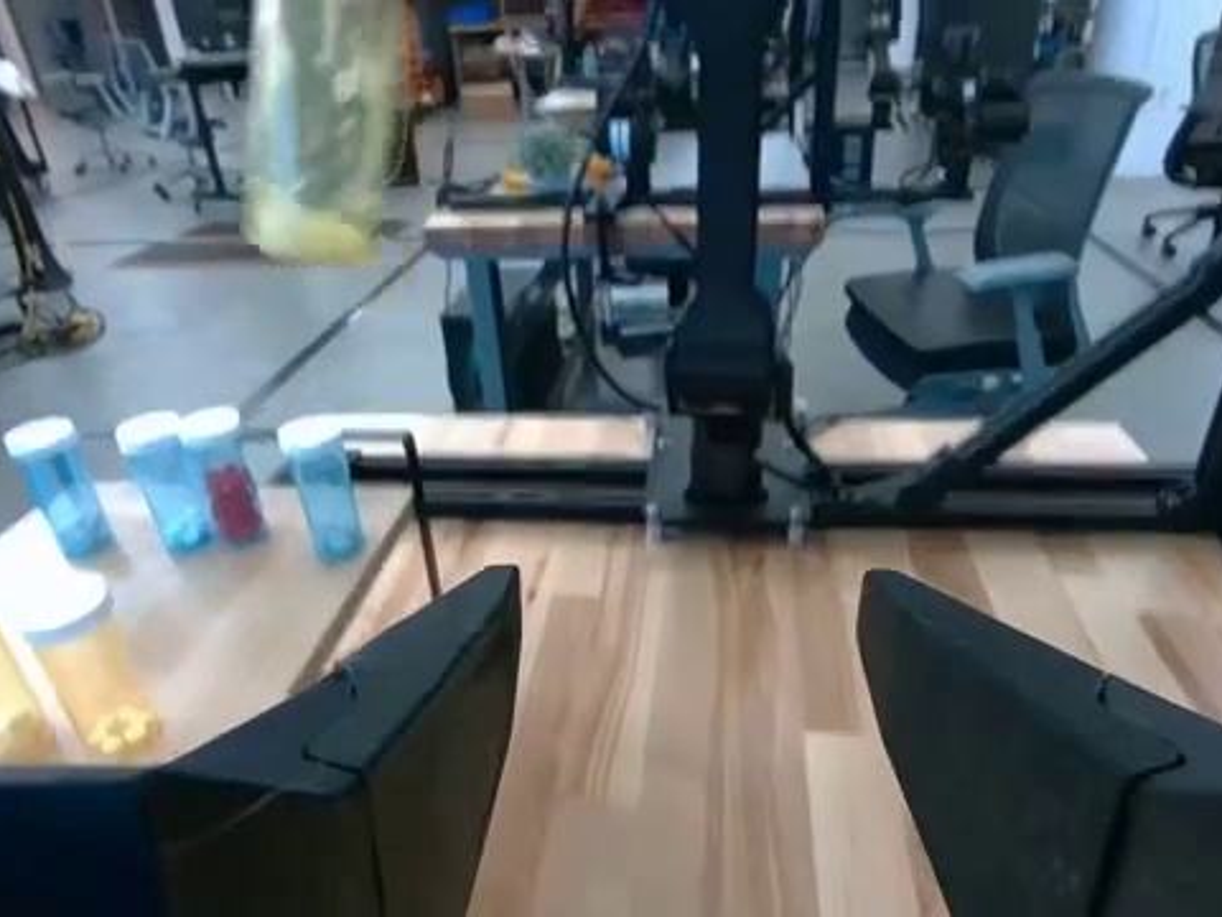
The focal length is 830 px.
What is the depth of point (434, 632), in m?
0.083
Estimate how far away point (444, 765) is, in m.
0.073
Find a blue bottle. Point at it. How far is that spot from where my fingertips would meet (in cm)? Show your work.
Where the fingertips would meet: at (708, 610), depth: about 11.0 cm
Blue bottle: at (42, 444), depth: about 35.7 cm
Forward = object depth - fingertip depth = 35.7 - 11.0 = 24.7 cm
Right of the fingertips: about -26.8 cm
Down from the fingertips: about -2.8 cm
Distance = sqrt(forward^2 + right^2 + down^2) = sqrt(24.7^2 + (-26.8)^2 + (-2.8)^2) = 36.6 cm
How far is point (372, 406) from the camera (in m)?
2.774
